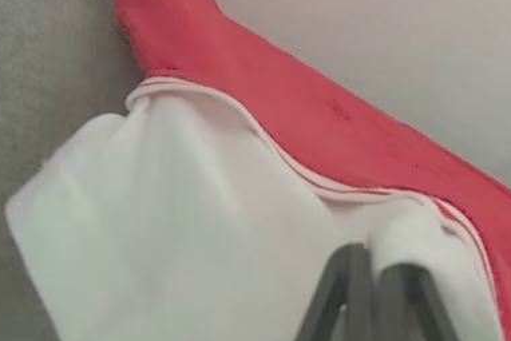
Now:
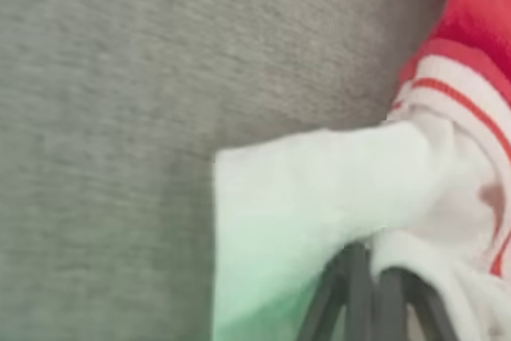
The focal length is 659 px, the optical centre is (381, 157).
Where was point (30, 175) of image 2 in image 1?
out of view
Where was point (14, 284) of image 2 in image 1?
out of view
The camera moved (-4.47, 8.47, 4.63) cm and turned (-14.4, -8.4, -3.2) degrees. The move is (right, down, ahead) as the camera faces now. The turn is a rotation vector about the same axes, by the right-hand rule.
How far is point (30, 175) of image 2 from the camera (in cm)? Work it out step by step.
In image 1: out of view, so can't triangulate
Depth ≈ 9.7 cm
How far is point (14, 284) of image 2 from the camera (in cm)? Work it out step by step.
In image 1: out of view, so can't triangulate
Depth ≈ 9.2 cm
